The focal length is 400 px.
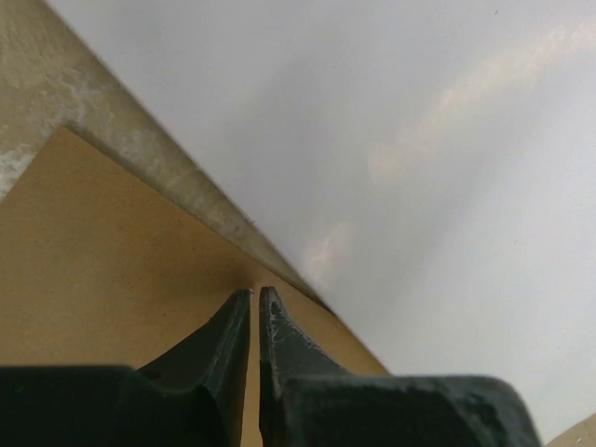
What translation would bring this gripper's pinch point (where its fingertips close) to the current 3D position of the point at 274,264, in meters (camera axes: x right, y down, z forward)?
(0.006, -0.010, 0.015)

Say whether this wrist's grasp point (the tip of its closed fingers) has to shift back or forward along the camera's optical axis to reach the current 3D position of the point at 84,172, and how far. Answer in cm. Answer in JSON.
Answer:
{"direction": "back", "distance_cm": 1.9}

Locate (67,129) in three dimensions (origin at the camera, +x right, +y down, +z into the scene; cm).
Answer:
(-7.4, -3.0, 12.4)

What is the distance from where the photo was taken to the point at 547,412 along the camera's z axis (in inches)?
9.96

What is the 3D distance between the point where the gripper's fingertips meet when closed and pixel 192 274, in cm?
2.6

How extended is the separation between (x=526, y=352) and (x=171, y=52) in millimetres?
235

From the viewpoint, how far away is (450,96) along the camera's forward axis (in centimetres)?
16.4

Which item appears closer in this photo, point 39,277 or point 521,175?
point 39,277

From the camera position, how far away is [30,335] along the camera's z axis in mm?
137

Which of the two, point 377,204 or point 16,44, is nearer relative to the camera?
point 16,44

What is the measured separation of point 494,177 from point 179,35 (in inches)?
5.68

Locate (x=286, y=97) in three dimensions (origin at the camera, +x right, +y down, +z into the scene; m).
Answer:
(-0.004, -0.045, 0.145)

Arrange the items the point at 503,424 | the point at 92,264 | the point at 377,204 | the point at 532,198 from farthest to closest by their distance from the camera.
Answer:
the point at 532,198 > the point at 377,204 > the point at 92,264 > the point at 503,424

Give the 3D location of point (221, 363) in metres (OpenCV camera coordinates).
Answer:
(-0.015, 0.028, 0.078)

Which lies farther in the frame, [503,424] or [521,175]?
[521,175]

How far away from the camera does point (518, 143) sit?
0.182 metres

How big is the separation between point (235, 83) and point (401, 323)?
13.1cm

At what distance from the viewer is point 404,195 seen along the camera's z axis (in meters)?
0.172

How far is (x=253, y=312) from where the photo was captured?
11.2cm

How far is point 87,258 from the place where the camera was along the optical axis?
13.6 cm

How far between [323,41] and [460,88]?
0.061 meters

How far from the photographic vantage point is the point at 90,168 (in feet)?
0.423

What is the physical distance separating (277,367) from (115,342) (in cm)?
10.0

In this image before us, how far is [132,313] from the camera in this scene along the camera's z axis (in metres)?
0.147

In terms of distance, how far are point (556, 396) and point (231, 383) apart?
0.867 feet

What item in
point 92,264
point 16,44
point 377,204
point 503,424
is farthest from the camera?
point 377,204

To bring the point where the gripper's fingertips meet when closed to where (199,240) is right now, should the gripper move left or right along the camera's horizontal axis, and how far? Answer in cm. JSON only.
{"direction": "left", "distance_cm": 2.1}
